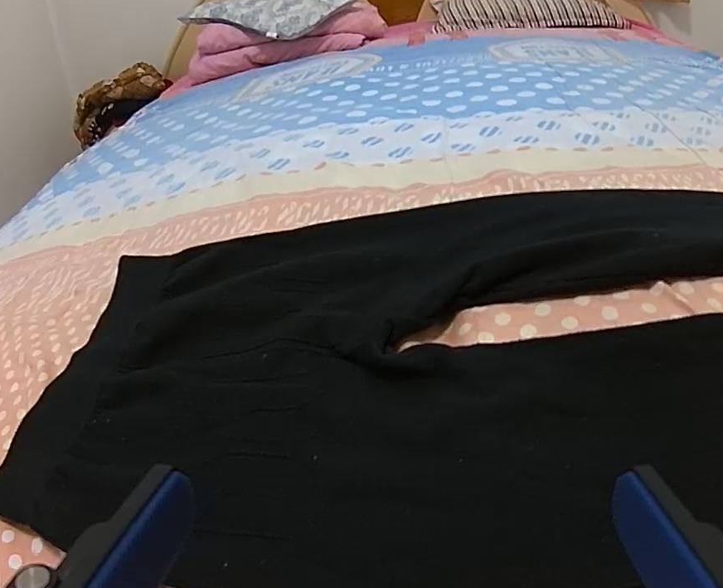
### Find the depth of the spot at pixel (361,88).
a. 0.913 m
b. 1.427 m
a. 0.913 m

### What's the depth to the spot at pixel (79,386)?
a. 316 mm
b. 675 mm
a. 316 mm

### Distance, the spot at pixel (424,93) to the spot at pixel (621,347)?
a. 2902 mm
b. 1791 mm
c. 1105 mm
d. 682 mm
d. 682 mm

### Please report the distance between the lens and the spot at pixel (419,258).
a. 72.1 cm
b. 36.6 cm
b. 36.6 cm

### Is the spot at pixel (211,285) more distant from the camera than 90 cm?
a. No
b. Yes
a. No

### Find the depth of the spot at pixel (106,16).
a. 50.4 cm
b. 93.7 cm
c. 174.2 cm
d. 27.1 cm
c. 174.2 cm

